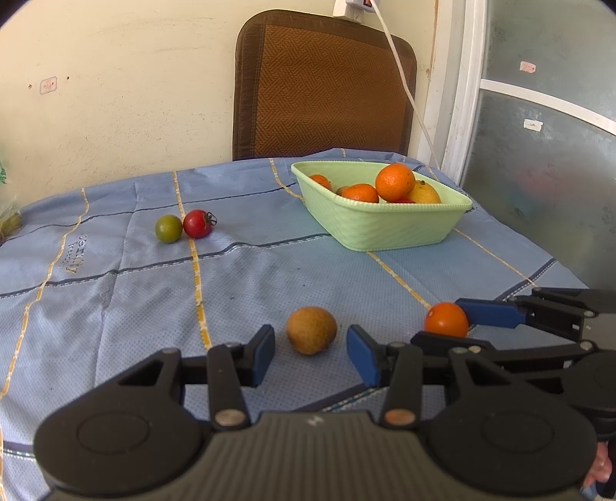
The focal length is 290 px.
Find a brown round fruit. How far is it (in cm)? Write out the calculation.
Position in the image: (312, 330)
Opposite edges: (288, 341), (334, 318)
Span in pixels = sqrt((334 - 288)^2 + (341 - 318)^2) = 51 px
Real span ≈ 2.8 cm
Depth = focal length * real span / span in pixels = 290 * 2.8 / 51 = 15.9 cm
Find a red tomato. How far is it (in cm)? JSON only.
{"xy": [197, 223], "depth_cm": 25.2}
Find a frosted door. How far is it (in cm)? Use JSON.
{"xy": [546, 154], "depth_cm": 36.0}
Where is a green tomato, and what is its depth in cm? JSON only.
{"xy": [169, 229], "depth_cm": 24.3}
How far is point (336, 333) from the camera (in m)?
0.178
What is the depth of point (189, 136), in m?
0.395
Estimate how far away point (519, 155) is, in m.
0.416
